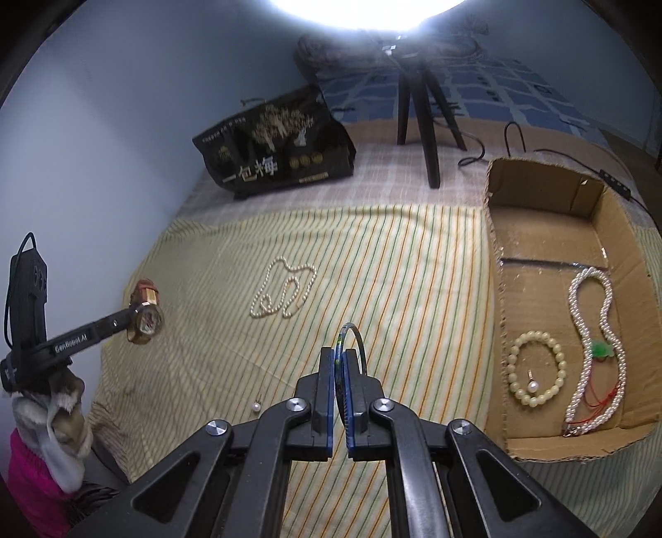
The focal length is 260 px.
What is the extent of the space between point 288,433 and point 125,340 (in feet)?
1.568

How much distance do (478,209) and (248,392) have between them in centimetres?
32.4

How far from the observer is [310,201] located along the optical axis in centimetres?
35.1

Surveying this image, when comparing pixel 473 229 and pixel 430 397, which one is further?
pixel 473 229

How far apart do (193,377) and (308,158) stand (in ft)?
1.091

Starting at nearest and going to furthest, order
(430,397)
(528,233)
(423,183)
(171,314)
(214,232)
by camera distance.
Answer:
(430,397) < (528,233) < (423,183) < (171,314) < (214,232)

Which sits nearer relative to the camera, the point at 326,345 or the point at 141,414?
the point at 326,345

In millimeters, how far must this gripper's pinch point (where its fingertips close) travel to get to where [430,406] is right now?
106

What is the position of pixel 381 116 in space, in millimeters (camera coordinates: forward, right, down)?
(459, 106, -372)

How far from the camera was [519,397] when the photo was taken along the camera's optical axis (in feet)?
0.469

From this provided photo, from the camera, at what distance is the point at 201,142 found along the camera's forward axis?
13.11 inches

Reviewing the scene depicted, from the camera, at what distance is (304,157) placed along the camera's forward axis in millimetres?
334

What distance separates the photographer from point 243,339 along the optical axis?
0.882 ft

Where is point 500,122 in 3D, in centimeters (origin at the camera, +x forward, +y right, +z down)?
(32.8, 31.6, -31.2)

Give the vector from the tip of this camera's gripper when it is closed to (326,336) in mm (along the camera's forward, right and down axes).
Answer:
(108, -8, 10)

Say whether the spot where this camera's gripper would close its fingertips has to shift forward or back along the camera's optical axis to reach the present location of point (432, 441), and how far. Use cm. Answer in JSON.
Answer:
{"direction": "back", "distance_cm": 6.5}

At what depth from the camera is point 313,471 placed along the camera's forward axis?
0.578 ft

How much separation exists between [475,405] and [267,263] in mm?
275

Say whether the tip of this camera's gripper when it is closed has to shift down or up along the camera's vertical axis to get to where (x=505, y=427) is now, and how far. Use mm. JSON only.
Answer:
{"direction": "down", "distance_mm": 40}

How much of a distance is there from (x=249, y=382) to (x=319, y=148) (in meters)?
0.310

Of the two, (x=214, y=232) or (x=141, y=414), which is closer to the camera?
(x=141, y=414)

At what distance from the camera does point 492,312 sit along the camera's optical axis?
19.3 cm

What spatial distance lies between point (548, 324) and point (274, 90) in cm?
102.1

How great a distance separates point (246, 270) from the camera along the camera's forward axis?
0.319m

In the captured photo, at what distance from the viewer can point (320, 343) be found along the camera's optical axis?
9.28 inches

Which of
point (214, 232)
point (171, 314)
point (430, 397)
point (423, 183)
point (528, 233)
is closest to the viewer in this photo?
point (430, 397)

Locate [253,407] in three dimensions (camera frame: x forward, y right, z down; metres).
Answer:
(0.220, -0.078, 0.117)
